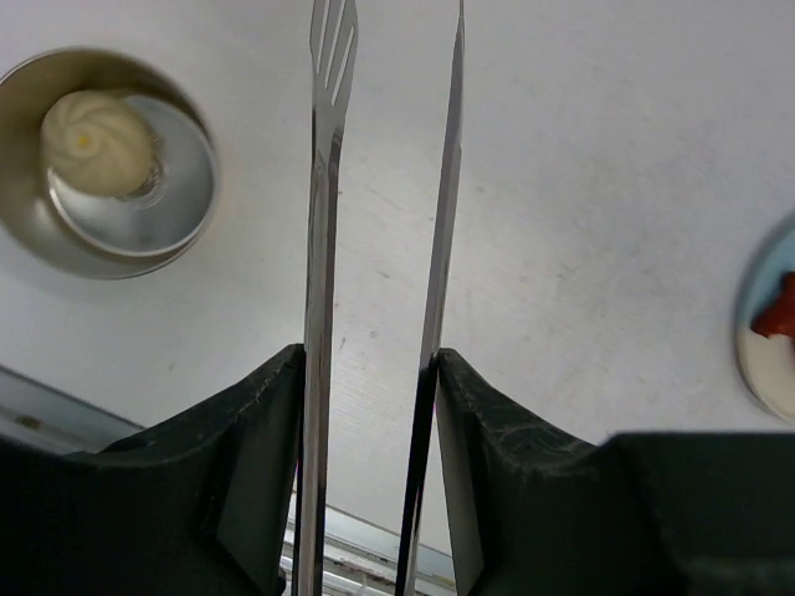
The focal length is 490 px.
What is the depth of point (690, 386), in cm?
43.1
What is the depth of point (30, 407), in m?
0.333
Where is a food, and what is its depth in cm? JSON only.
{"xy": [776, 319], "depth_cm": 41.0}
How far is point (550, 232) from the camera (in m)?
0.377
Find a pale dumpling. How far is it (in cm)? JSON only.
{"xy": [97, 145], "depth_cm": 26.8}
